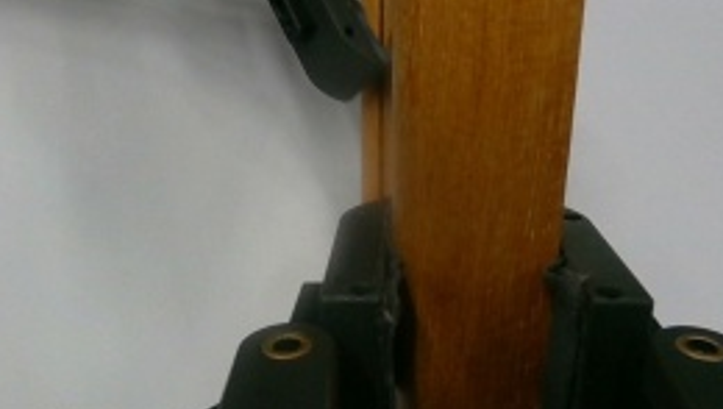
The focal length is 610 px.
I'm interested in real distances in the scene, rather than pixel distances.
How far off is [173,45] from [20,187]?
95 millimetres

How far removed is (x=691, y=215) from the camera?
0.250 metres

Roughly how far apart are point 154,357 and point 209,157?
0.286 ft

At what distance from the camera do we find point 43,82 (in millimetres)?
277

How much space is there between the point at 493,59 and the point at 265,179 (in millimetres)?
192

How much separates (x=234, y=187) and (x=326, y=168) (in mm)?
38

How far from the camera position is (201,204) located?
0.804 feet

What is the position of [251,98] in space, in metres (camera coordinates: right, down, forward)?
(-0.049, -0.047, 0.277)

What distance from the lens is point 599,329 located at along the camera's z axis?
0.233 feet

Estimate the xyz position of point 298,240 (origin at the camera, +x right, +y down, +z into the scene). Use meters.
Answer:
(-0.024, 0.014, 0.238)

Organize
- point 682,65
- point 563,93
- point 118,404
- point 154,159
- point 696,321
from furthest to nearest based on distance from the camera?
1. point 682,65
2. point 154,159
3. point 696,321
4. point 118,404
5. point 563,93

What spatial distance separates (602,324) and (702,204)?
0.716ft

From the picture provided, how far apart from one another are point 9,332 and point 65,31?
0.151 metres

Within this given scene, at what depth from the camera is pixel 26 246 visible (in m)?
0.231

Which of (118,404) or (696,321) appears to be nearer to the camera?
(118,404)

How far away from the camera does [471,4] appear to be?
0.067 m

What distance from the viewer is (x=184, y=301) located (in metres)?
0.222

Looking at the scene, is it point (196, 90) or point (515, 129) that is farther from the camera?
point (196, 90)

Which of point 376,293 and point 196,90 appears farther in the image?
point 196,90

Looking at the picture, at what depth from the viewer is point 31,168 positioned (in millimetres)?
251

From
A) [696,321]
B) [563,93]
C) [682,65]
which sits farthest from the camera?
[682,65]

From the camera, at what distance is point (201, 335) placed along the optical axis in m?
0.215

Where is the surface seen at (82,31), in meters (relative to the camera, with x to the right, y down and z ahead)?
(-0.131, -0.081, 0.296)
